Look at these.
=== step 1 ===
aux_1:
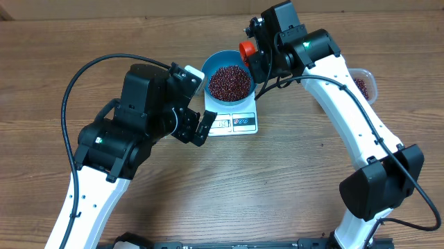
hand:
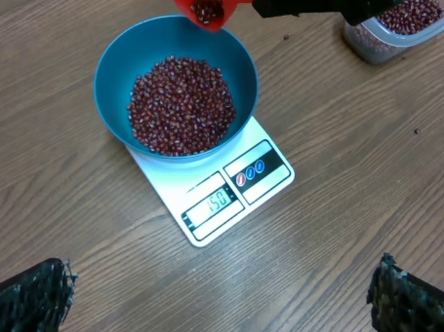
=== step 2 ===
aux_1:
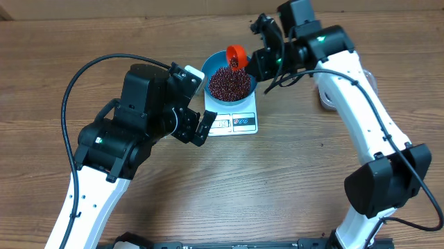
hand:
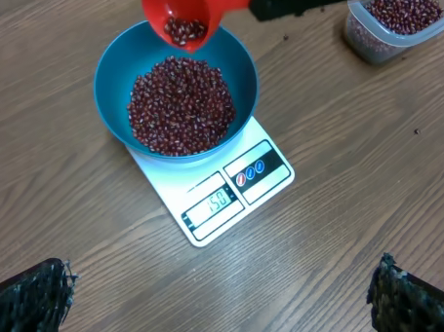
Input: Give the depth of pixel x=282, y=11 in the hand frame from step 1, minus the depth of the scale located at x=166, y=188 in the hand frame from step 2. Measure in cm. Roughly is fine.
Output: -15 cm.
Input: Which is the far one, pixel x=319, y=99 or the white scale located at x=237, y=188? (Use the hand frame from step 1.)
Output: Pixel x=319, y=99.
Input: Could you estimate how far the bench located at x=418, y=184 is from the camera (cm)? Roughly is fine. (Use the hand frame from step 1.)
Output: 41 cm.
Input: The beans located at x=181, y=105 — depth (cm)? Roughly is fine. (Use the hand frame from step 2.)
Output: 37 cm.
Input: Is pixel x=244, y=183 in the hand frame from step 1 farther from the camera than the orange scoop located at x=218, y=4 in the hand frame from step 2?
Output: Yes.
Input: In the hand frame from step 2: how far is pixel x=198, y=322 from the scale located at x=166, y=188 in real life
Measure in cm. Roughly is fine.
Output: 15 cm.
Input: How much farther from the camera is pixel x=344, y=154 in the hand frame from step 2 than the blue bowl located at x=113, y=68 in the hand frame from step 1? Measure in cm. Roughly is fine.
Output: 8 cm.
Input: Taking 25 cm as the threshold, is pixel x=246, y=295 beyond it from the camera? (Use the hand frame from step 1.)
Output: Yes.
